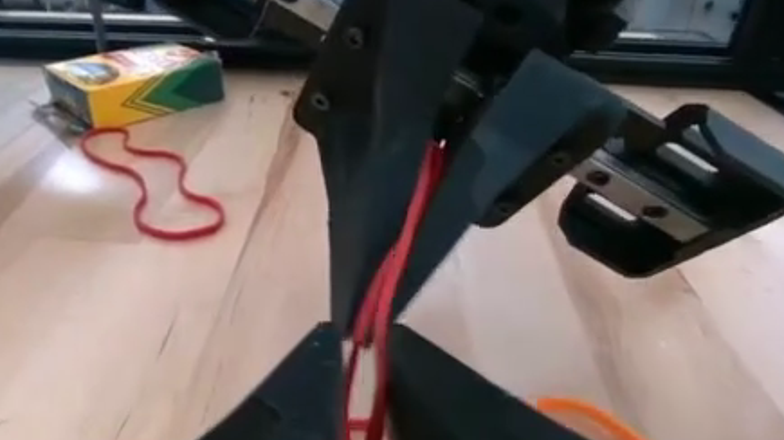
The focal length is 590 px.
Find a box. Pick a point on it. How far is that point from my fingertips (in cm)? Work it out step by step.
Where the fingertips would meet: pixel (365, 354), depth ~ 11.0 cm
Box: pixel (119, 87), depth ~ 36.0 cm
Forward = object depth - fingertip depth = 36.0 - 11.0 = 25.0 cm
Right of the fingertips ~ -12.8 cm
Down from the fingertips ~ -12.1 cm
Distance = sqrt(forward**2 + right**2 + down**2) = sqrt(25.0**2 + (-12.8)**2 + (-12.1)**2) = 30.6 cm
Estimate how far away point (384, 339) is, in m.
0.101
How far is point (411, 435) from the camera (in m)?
0.084
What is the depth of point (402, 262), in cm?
12.5
